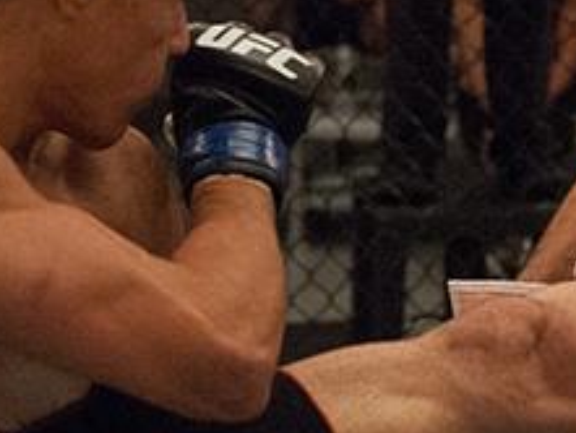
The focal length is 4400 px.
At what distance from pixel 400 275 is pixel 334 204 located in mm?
2066

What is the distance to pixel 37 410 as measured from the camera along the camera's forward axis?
3.42 m

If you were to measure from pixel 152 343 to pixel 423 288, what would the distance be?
18.8ft

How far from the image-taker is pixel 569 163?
31.9 feet

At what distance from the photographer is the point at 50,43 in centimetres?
332

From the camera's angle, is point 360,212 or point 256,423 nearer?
point 256,423

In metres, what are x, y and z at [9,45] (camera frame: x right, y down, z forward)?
(-0.21, -0.13, 3.32)

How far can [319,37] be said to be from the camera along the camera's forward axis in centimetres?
1009

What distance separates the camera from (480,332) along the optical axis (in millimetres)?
4087

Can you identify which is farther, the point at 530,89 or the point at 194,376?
the point at 530,89

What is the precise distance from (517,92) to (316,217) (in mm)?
2213

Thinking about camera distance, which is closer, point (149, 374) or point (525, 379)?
point (149, 374)

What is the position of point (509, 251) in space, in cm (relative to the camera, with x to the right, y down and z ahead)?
(41, 7, 810)

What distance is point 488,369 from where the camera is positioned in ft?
13.3

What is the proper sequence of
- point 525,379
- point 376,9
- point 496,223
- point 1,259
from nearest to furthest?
point 1,259 → point 525,379 → point 496,223 → point 376,9

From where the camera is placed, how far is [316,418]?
148 inches

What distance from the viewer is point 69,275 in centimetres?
319

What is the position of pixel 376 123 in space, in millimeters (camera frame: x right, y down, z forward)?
(203, -212, 10084)

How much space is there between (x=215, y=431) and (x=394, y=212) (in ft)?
13.6

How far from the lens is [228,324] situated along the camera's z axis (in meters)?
3.27

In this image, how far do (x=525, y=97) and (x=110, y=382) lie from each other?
15.0ft

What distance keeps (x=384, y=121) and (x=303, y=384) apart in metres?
4.05

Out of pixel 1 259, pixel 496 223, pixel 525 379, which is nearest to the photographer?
pixel 1 259
